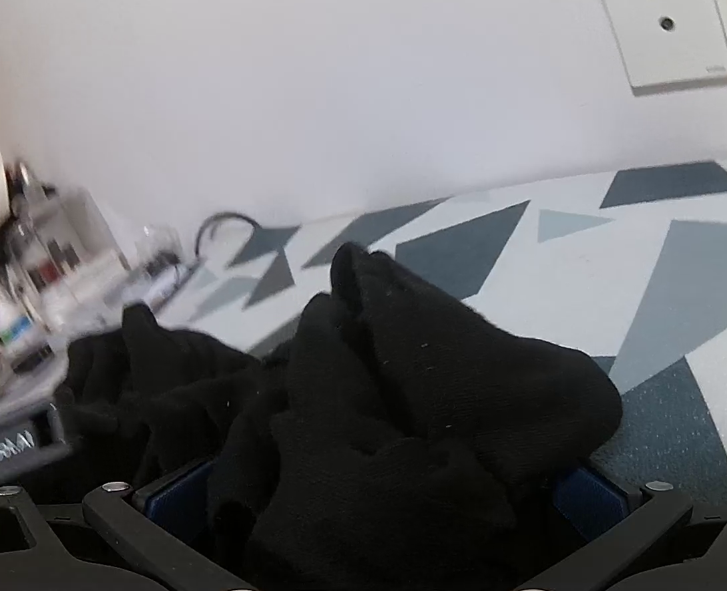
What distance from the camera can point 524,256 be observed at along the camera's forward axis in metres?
0.281

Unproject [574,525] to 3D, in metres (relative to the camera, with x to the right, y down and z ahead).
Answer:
(0.048, 0.052, 0.097)

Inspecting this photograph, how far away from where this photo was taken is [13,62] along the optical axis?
2.395 feet

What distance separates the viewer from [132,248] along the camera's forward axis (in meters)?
0.839

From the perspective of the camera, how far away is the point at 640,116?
313mm

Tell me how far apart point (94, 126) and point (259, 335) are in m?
0.588

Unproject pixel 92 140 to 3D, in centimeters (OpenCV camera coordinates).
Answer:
(-45.4, -26.8, 72.0)

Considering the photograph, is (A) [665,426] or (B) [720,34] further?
(B) [720,34]

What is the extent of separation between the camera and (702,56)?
258mm

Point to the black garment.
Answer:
(412, 408)

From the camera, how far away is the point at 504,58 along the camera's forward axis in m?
0.350

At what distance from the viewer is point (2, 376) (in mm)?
656

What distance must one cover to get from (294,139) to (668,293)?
418 mm

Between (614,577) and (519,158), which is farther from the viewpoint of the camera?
(519,158)

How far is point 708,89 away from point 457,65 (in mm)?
200

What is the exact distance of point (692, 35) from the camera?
0.833 ft

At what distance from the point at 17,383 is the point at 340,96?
1.999ft

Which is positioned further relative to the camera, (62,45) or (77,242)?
(77,242)
